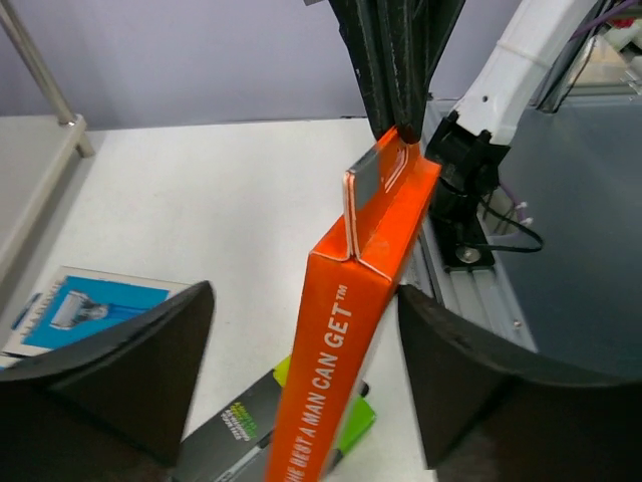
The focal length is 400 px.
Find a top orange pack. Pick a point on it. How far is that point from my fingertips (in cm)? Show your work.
Where the fingertips would meet: pixel (305, 291), depth ≈ 14.9 cm
Top orange pack: pixel (357, 261), depth ≈ 10.8 cm
Ahead = object depth − fingertip depth = 10.8 − 14.9 = -4.1 cm
Right of the fingertips ≈ 1.6 cm
Down from the fingertips ≈ -1.3 cm
Total distance = √(ahead² + right² + down²) = √((-4.1)² + 1.6² + (-1.3)²) = 4.6 cm
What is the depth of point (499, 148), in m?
0.443
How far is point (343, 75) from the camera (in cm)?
72.8
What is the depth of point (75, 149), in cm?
64.5
